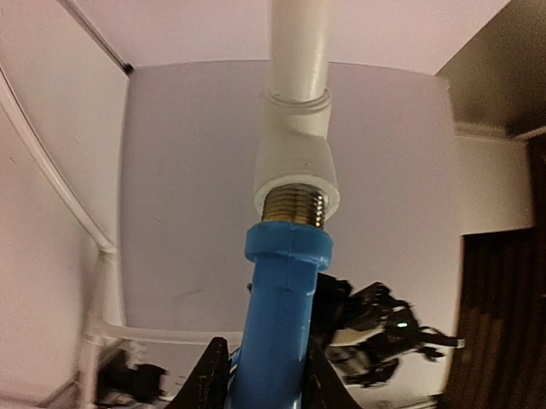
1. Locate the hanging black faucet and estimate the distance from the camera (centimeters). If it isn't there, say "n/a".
n/a
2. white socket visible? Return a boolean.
true
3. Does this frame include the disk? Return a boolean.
false
